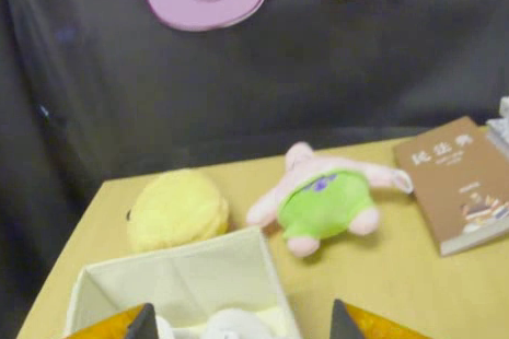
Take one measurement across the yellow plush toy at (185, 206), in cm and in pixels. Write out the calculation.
Physical size ≈ 15.3 cm
Edges: (127, 217), (225, 199)
Size in pixels = sqrt((225 - 127)^2 + (217 - 199)^2) = 100 px
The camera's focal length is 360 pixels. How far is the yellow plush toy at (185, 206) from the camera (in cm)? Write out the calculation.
Distance from the camera = focal length * physical size / size in pixels = 360 * 15.3 / 100 = 55.1 cm
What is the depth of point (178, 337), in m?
0.384
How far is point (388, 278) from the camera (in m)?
0.450
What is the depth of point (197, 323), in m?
0.408
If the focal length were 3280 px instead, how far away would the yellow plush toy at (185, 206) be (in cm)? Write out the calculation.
Distance from the camera = focal length * physical size / size in pixels = 3280 * 15.3 / 100 = 501.8 cm
